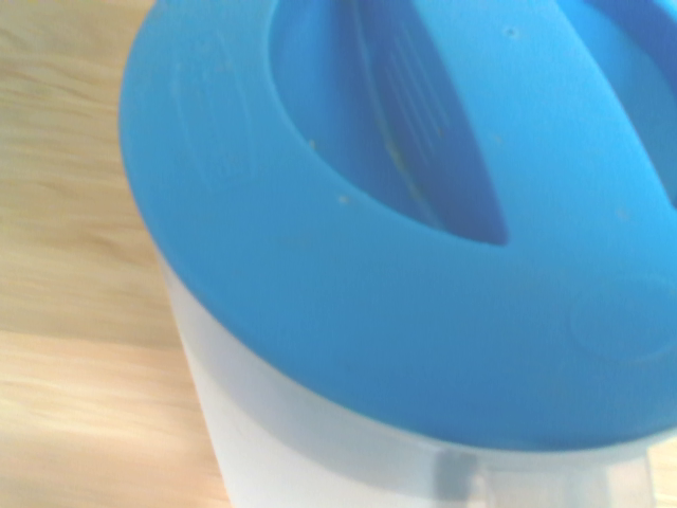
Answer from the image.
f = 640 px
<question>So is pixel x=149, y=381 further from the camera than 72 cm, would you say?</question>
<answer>No.</answer>
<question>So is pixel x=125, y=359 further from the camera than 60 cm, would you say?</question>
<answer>No.</answer>
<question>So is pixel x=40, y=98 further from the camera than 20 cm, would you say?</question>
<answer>Yes.</answer>
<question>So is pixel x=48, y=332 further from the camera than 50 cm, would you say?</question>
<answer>No.</answer>
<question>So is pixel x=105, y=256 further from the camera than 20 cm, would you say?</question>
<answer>Yes.</answer>
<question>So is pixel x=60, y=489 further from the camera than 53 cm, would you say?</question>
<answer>No.</answer>
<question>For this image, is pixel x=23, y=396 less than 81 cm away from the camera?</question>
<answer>Yes.</answer>
